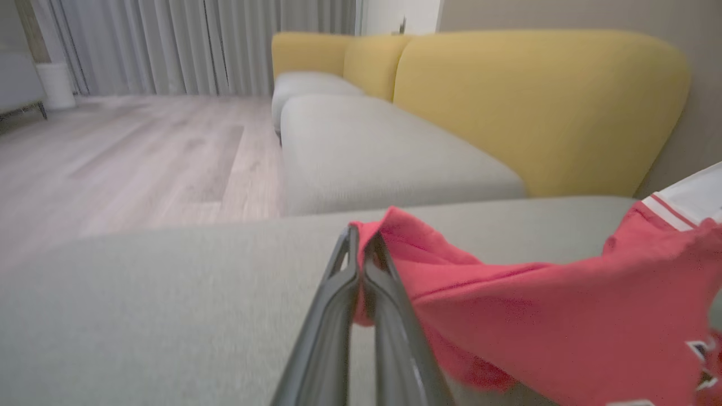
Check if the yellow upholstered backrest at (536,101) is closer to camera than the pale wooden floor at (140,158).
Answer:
yes
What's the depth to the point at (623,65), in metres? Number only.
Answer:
0.53
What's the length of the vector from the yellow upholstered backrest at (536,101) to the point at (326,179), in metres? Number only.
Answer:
0.57
